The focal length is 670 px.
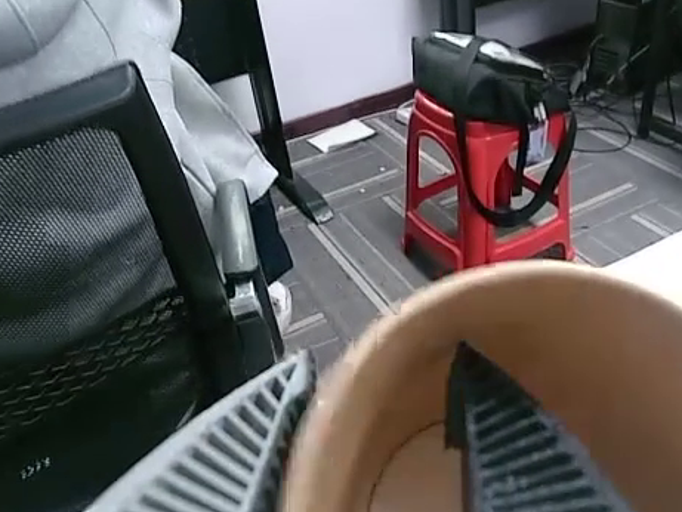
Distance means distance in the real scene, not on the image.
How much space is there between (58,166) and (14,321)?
0.492 ft

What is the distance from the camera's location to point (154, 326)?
2.031 ft

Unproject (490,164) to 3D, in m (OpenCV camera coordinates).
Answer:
(0.271, -0.165, 1.217)

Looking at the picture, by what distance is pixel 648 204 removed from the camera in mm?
1680

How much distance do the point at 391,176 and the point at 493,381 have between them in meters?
1.752

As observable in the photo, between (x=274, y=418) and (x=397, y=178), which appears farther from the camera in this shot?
(x=397, y=178)

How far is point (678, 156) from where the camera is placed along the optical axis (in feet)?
5.935

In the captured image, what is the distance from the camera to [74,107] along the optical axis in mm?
420

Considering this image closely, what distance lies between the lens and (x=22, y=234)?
48.6cm

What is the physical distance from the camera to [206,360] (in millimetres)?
625

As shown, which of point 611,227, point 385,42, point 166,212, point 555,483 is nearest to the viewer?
point 555,483

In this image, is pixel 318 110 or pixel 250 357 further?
pixel 318 110

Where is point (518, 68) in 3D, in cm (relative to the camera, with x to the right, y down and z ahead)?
(30.4, -32.1, 114.6)

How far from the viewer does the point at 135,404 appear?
637 mm

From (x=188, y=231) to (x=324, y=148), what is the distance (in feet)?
4.863

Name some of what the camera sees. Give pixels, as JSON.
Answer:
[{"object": "paper cup", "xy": [650, 394]}]

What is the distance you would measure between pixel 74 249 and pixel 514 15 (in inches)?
83.67

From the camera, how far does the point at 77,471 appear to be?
63.3cm
